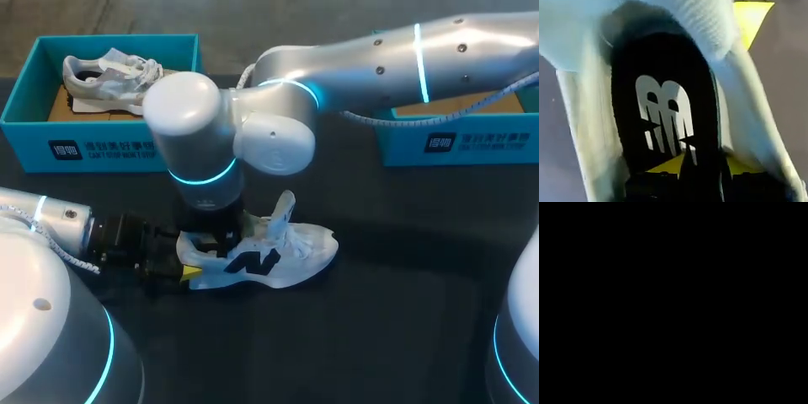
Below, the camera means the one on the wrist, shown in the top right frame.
Of the two, the surface at (691, 144) and the surface at (800, 116), which one is farther back? -> The surface at (800, 116)
Tell me the distance between the camera and the surface at (575, 192). Answer in inches. A rough figure will do. -> 7 inches
Looking at this photo, what's the depth of the surface at (773, 23)? Answer in inches. A rough figure will do. -> 5 inches
Relative to the camera, is the surface at (754, 23) farther off than the surface at (796, 103)? -> No
For this image, determine the depth of the surface at (751, 11). Answer in inches. A rough figure will do. -> 3 inches
